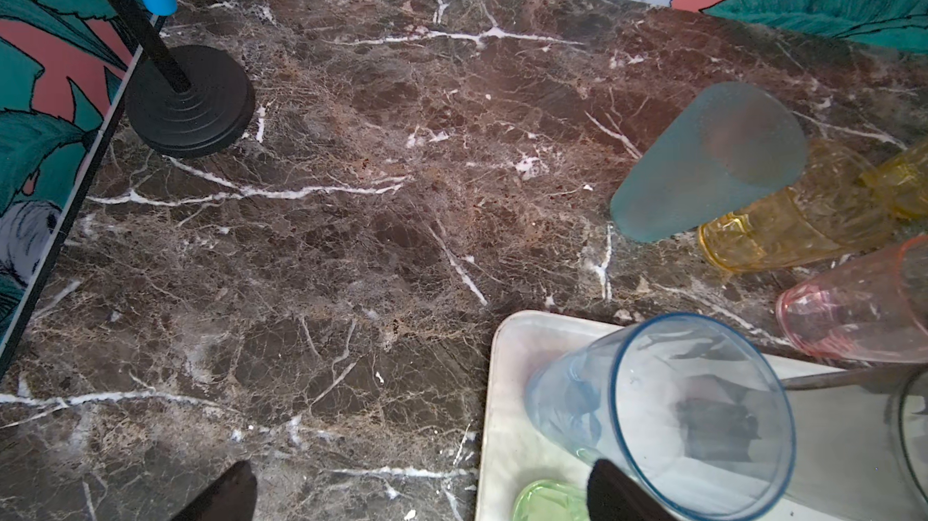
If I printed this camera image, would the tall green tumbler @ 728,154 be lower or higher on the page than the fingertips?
higher

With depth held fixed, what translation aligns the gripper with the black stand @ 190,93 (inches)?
8.3 inches to the left; 3.4 inches up

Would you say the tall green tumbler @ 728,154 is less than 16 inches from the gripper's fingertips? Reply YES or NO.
YES

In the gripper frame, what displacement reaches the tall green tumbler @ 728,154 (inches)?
7.9 inches to the right; 2.1 inches up; 6.9 inches forward

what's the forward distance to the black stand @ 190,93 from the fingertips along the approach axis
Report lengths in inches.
around 11.8 inches

